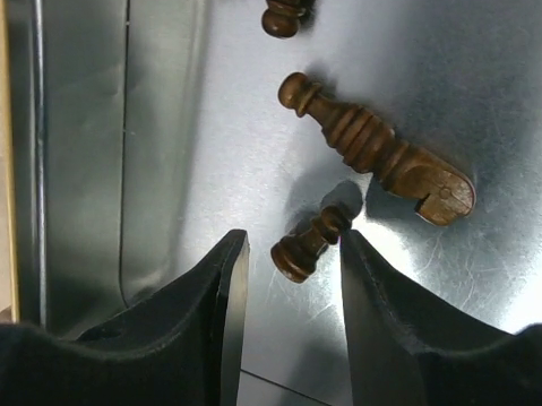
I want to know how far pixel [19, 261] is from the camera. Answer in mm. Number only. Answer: 156
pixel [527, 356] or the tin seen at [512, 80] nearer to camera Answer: pixel [527, 356]
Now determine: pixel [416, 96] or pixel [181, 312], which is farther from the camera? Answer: pixel [416, 96]
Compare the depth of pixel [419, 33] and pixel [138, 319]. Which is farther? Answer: pixel [419, 33]
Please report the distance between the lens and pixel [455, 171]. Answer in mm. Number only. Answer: 135
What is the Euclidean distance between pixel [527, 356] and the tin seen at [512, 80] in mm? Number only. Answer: 115
